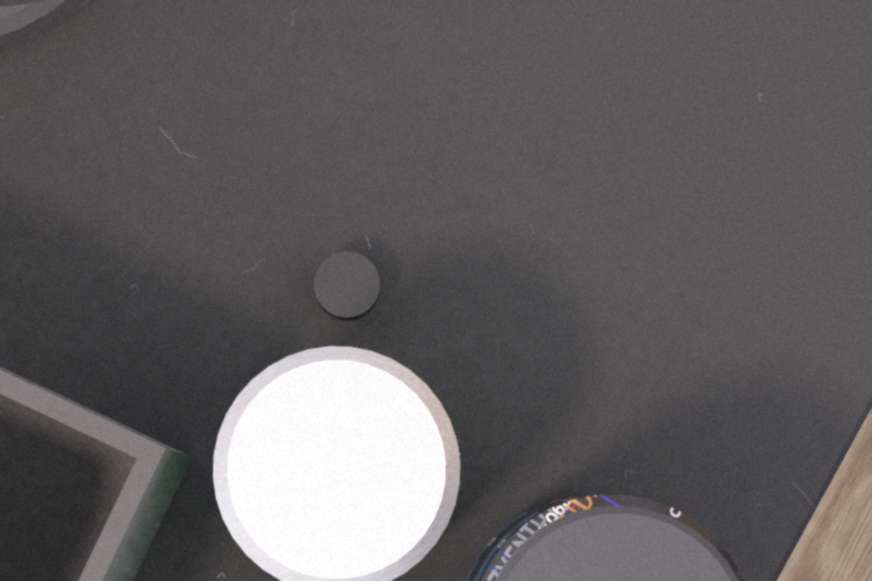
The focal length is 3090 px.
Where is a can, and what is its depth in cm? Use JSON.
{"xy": [336, 467], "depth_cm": 82.3}
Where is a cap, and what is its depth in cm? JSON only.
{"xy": [347, 286], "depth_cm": 93.0}
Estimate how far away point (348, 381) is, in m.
0.82
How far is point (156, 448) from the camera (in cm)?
82.4
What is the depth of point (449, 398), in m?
0.95
